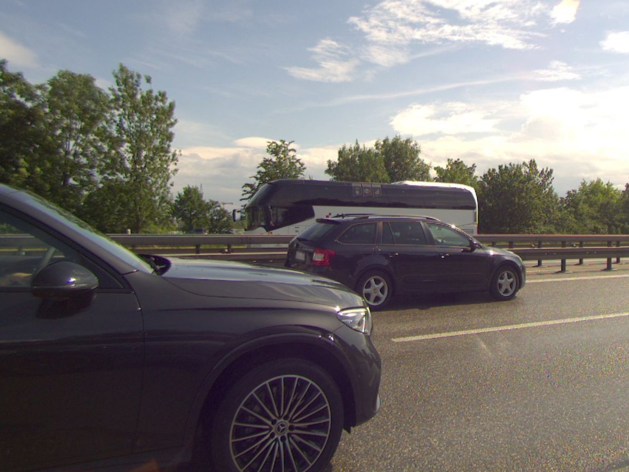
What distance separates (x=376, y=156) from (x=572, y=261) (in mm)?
23962

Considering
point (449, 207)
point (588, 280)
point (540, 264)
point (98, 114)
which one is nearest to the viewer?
point (588, 280)

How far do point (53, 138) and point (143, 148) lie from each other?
16.7ft

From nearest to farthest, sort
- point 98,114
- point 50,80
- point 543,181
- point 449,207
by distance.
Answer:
point 449,207 → point 50,80 → point 98,114 → point 543,181

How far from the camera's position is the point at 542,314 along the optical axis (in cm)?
744

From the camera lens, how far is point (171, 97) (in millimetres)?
36131

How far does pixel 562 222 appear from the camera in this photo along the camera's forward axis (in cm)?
4787

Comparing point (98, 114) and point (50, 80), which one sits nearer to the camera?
point (50, 80)

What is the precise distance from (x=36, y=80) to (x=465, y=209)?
90.0 feet

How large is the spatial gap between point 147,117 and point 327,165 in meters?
12.8

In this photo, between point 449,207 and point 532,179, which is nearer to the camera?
point 449,207

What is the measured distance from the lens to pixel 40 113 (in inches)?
1265

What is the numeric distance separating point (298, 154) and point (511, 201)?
65.6 feet

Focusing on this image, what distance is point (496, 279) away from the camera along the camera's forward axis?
361 inches

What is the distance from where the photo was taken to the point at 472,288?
8907mm

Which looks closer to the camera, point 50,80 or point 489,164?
point 50,80

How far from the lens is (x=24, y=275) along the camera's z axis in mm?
2470

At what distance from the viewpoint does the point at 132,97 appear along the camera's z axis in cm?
3433

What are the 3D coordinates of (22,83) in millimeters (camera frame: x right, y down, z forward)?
(-17152, -8834, 33915)

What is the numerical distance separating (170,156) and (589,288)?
32611 mm

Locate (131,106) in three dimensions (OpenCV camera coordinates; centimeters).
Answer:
(-1099, -770, 3391)

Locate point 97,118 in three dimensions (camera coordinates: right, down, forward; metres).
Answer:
(-13.78, -7.40, 36.17)

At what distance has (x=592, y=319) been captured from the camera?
7377 mm
